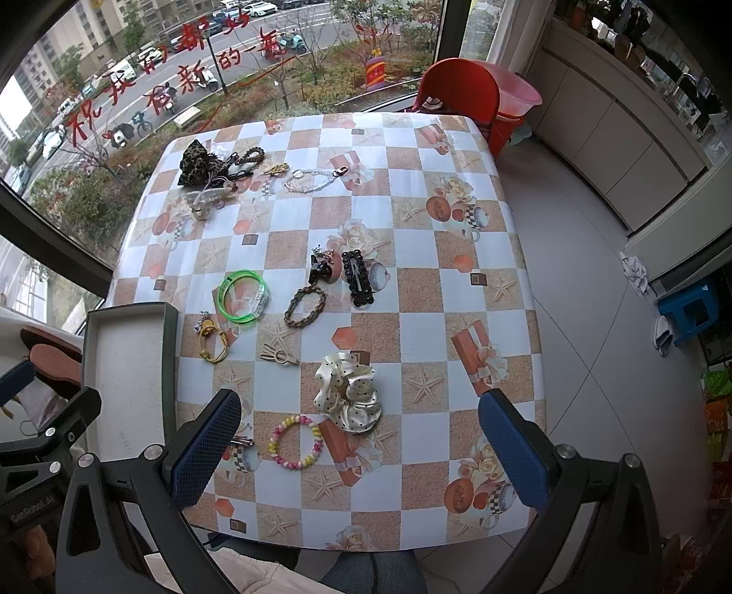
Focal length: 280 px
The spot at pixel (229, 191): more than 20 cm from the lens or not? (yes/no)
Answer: yes
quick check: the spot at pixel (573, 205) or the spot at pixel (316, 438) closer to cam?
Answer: the spot at pixel (316, 438)
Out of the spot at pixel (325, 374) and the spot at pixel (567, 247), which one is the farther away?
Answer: the spot at pixel (567, 247)
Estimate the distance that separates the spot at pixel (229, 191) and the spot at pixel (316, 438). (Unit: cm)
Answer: 43.0 cm
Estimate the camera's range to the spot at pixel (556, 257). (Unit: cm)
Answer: 106.0 cm
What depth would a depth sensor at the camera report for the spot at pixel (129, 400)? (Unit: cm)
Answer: 32.6 cm
